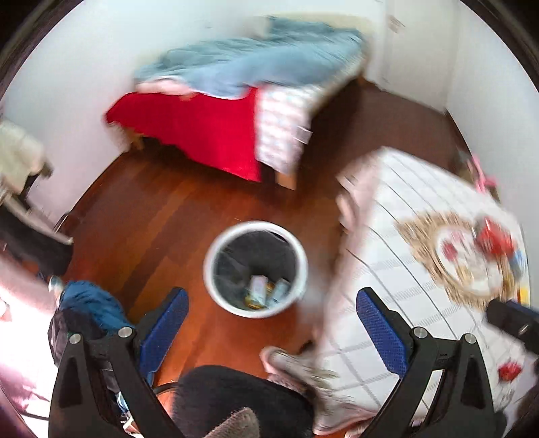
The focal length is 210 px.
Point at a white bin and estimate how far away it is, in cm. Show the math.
Pixel: (216, 270)
Opposite edges: (202, 269), (308, 269)
Apparent size = 308 - 202 = 106 px
Physical size ≈ 25.4 cm
Distance = focal length × physical size / apparent size = 210 × 25.4 / 106 = 50.3 cm
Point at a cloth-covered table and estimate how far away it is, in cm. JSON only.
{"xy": [404, 303], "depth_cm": 24.6}
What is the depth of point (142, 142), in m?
1.369
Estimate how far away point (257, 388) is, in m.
0.222
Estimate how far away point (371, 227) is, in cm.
33.0
